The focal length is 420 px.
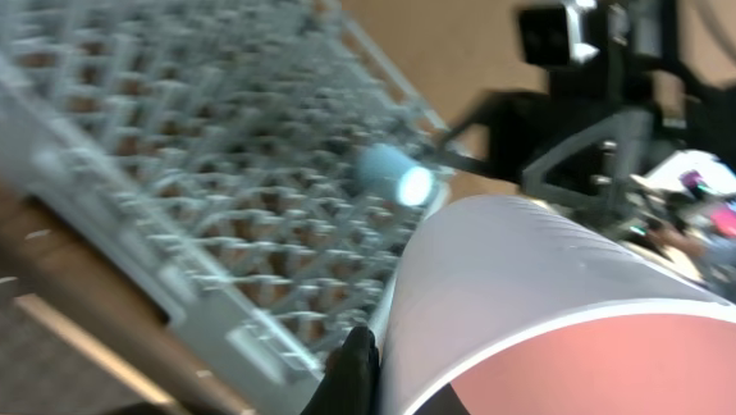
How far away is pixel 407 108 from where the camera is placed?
2.270 feet

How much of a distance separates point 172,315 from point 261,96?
1.039 ft

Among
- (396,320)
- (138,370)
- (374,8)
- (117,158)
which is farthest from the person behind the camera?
(374,8)

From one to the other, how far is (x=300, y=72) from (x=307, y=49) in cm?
5.4

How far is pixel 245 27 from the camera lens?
0.57m

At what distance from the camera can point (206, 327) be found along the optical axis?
33.2 centimetres

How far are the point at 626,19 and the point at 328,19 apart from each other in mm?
482

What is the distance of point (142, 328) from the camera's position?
34.2 cm

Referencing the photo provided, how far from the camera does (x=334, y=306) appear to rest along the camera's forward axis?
18.33 inches

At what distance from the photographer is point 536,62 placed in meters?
0.28

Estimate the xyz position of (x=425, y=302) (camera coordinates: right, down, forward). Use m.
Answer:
(0.010, 0.017, 0.075)

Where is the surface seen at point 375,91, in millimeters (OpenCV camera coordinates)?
(13, -191, 681)

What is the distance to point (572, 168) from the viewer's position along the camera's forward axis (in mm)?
239

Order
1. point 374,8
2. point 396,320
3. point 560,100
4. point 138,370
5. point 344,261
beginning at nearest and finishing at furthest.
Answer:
point 396,320, point 560,100, point 138,370, point 344,261, point 374,8

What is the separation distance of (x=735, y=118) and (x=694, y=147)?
2.9 centimetres

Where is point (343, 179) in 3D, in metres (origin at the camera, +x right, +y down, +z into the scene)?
(-0.033, -0.038, 0.576)

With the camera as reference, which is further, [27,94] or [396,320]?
[27,94]

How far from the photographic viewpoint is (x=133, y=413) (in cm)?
31.0

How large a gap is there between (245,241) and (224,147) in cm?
11.4

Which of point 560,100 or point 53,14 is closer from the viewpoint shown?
point 560,100

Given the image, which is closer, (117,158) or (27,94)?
(27,94)

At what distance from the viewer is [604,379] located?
95 mm

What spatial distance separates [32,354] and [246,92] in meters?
0.35
